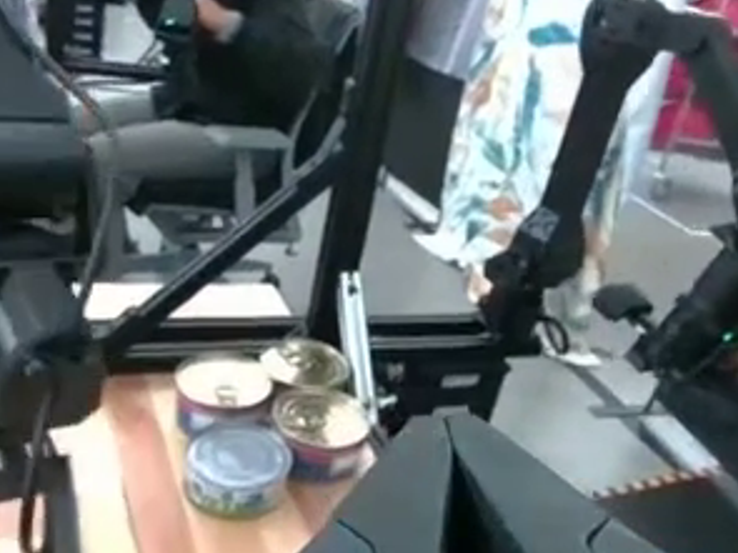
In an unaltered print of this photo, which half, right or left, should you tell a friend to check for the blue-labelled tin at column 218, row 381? left
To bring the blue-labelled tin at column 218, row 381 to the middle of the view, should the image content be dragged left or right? right
